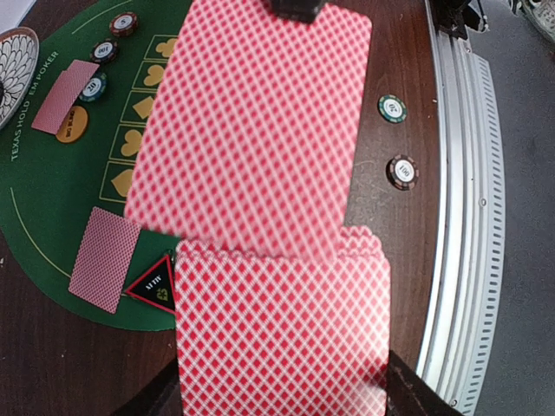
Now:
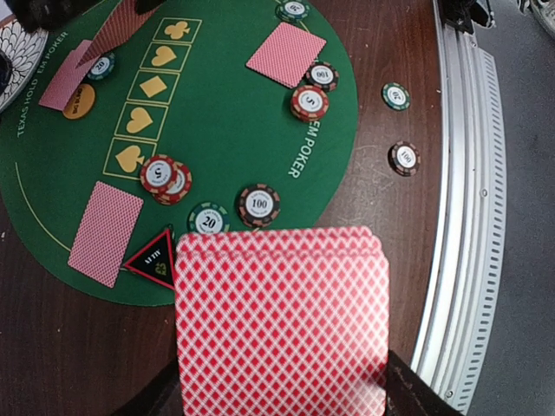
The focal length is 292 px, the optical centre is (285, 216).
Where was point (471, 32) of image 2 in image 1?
[465, 38]
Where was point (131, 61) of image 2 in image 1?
[123, 81]
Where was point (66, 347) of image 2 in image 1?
[70, 372]
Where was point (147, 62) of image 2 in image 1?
[139, 82]
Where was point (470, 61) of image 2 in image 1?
[465, 67]
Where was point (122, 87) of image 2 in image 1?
[115, 108]
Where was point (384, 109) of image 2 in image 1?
[381, 123]
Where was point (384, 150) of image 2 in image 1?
[382, 165]
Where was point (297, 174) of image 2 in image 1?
hidden
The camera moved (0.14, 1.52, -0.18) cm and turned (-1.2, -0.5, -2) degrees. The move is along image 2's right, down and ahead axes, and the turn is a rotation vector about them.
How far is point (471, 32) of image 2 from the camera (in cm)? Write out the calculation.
Same point in image 1: (465, 38)
Lens distortion: too large to triangulate
Depth ~ 37.5 cm
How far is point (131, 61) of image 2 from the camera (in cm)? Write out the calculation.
Same point in image 1: (123, 81)
Lens distortion: too large to triangulate
Depth ~ 29.1 cm
